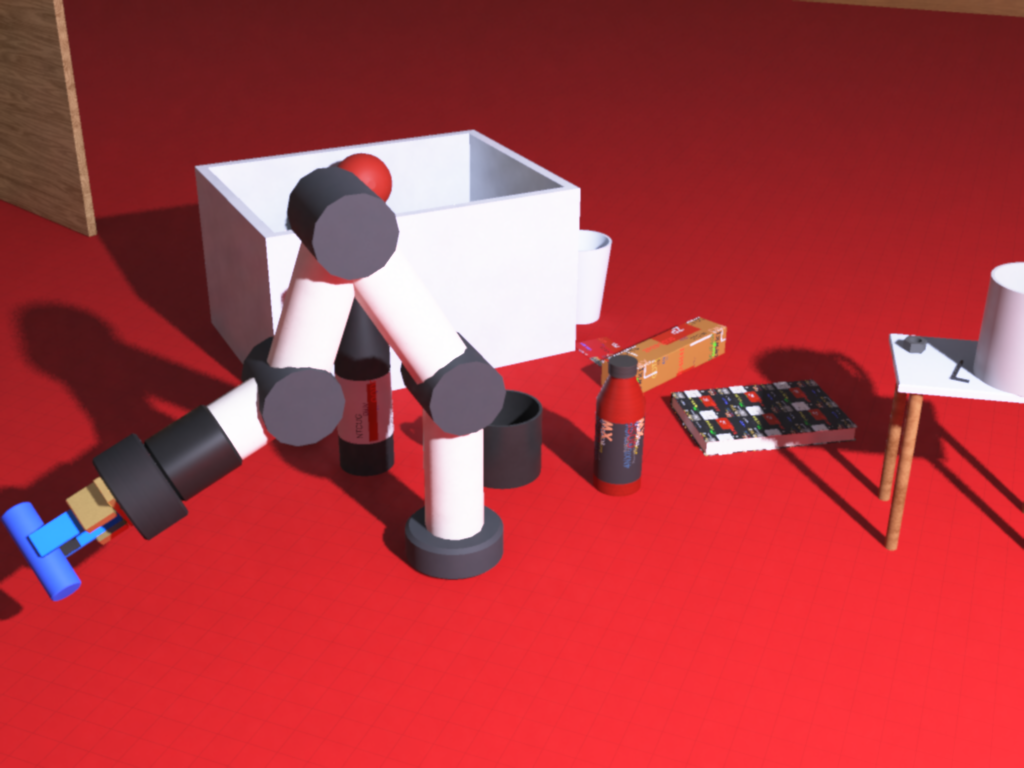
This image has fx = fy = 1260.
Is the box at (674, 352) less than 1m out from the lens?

no

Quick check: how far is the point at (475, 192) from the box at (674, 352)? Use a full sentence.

The straight-line distance between the point at (475, 192) and the box at (674, 352) is 0.42m.

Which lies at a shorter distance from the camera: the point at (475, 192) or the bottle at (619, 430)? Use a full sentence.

In the comparison between the point at (475, 192) and the bottle at (619, 430), the closer to the camera is the bottle at (619, 430).

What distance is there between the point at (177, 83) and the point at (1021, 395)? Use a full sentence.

A straight line from the point at (177, 83) to the point at (1021, 395) would be 2.32m long.

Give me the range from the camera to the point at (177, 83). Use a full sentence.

Along the camera's viewing axis, the point at (177, 83) is 2.96m out.

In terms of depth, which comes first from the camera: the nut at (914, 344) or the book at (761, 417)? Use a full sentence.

The nearer to the camera, of the nut at (914, 344) and the book at (761, 417), is the nut.

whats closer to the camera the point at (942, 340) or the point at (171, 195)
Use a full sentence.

Comparing the point at (942, 340) and the point at (171, 195), the smaller distance from the camera belongs to the point at (942, 340).

